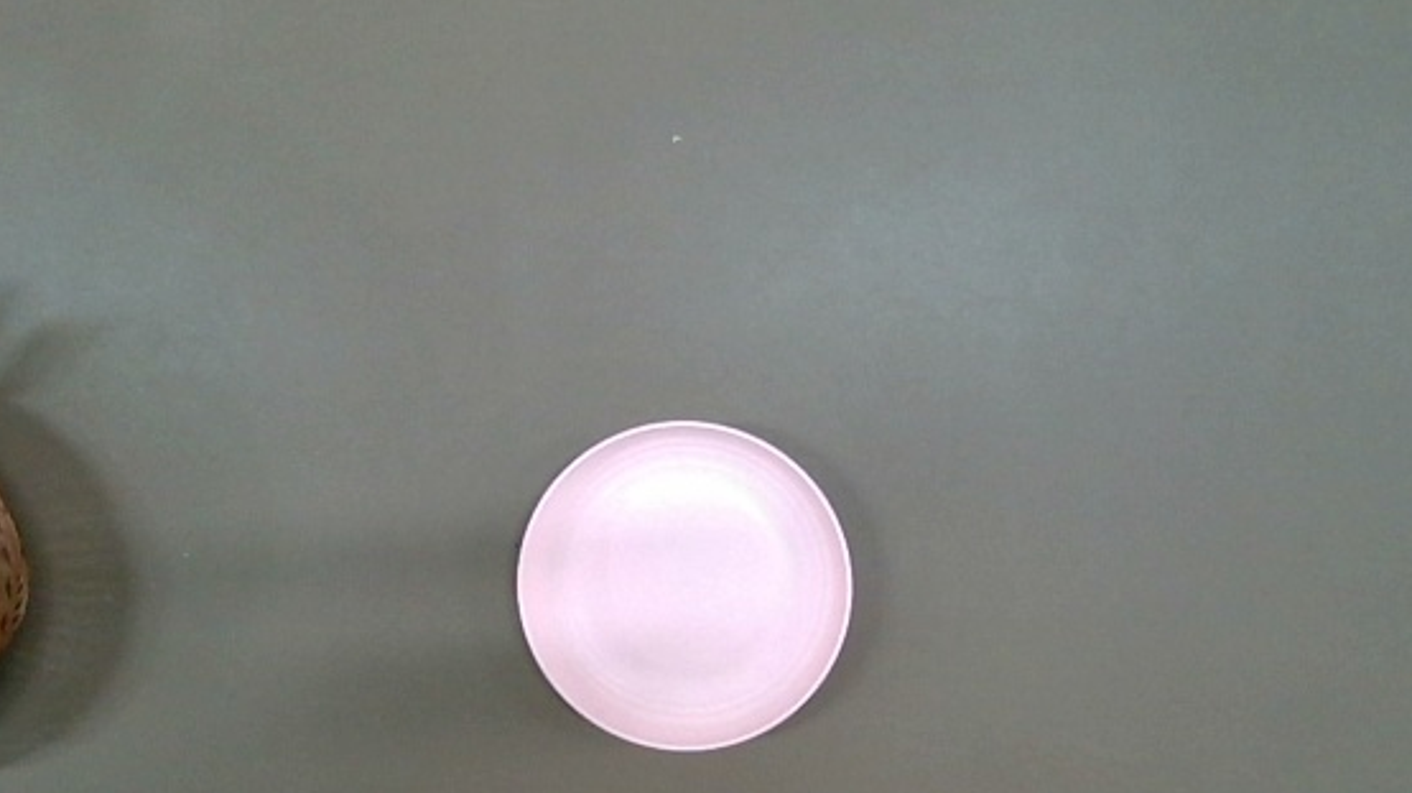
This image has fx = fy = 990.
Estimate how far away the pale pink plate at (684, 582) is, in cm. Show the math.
True span ≈ 19.7 cm
Edges: (516, 586), (852, 586)
Apparent span = 852 - 516 = 336 px
Distance = focal length * true span / apparent span = 990 * 19.7 / 336 = 58.0 cm
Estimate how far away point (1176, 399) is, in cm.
58.0
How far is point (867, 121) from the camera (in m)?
0.571
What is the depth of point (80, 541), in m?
0.610
